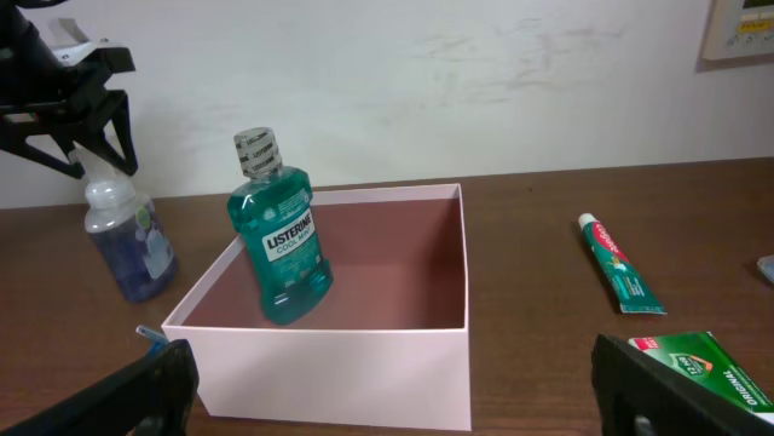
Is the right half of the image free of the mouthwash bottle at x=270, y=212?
yes
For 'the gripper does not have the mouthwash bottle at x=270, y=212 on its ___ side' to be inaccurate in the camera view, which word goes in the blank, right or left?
left
